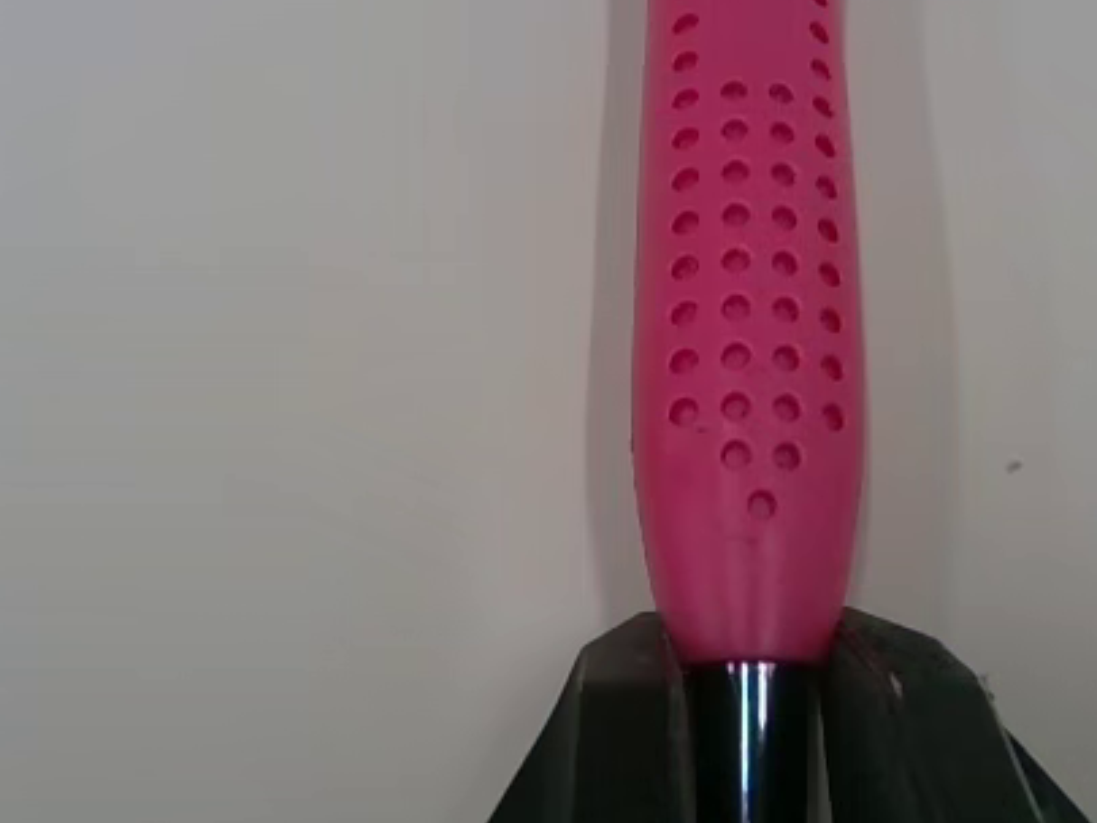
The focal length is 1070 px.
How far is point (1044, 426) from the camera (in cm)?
10.2
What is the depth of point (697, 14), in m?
0.101
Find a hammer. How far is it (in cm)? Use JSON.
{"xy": [746, 296], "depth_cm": 9.2}
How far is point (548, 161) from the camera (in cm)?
10.9
